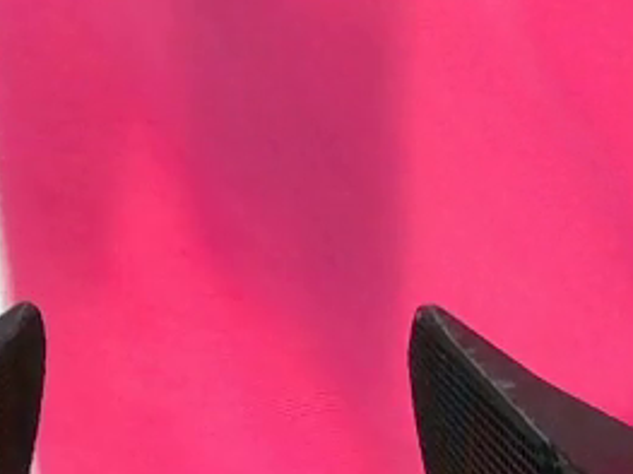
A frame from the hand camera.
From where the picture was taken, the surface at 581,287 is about 0.270m away.
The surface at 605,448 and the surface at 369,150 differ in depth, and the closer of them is the surface at 605,448.
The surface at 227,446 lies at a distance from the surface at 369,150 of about 0.090m.
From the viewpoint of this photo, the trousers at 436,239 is 0.261m away.
